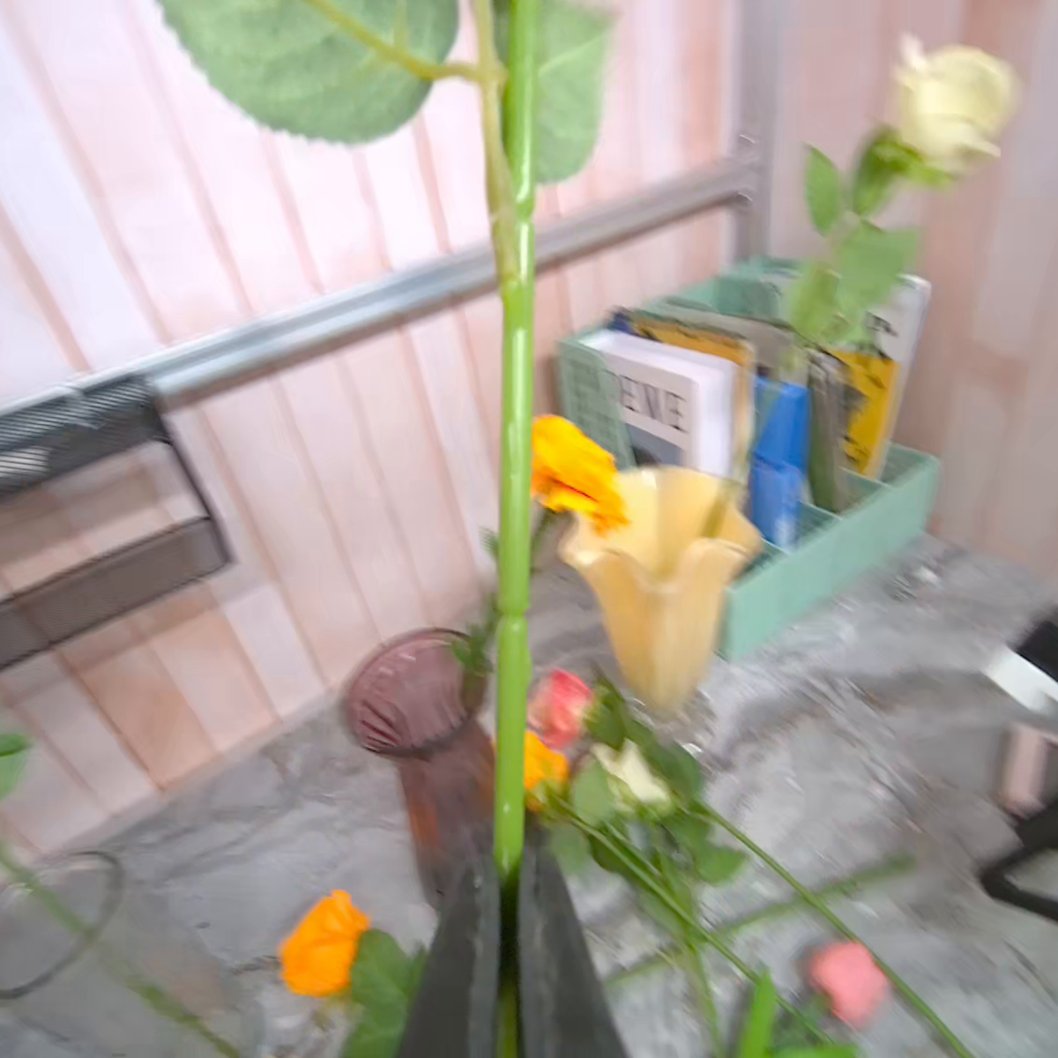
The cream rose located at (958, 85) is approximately 2.7 in in width.
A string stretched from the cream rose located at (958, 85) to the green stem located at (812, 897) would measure 19.5 in.
